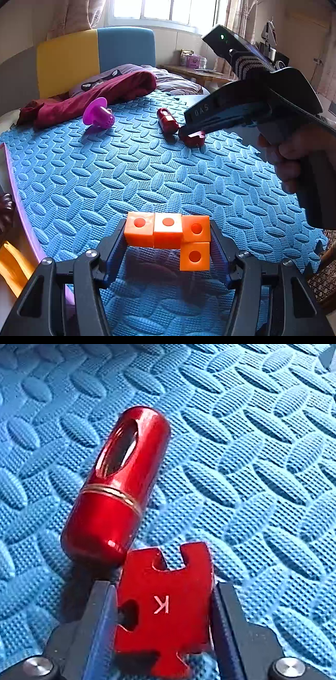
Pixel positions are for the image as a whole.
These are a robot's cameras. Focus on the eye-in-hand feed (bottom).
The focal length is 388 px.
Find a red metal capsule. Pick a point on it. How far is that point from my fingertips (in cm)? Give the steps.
Where the fingertips would meet: at (165, 596), depth ≈ 12.9 cm
Red metal capsule: at (118, 485), depth ≈ 14.6 cm
Forward = object depth − fingertip depth = 14.6 − 12.9 = 1.7 cm
Right of the fingertips ≈ -1.8 cm
Down from the fingertips ≈ -3.8 cm
Straight-line distance = √(forward² + right² + down²) = √(1.7² + (-1.8)² + (-3.8)²) = 4.5 cm
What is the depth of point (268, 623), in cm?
13.5
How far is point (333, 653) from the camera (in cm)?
12.5
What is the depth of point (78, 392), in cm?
21.0
